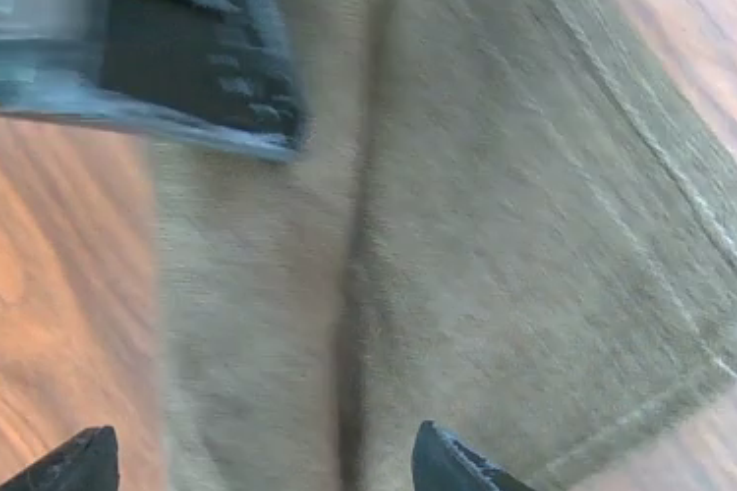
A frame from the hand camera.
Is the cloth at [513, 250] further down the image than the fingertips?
No.

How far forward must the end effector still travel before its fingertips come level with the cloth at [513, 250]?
About 4.5 centimetres.

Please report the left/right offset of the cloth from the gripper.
For the cloth: 5.6 centimetres to the right.

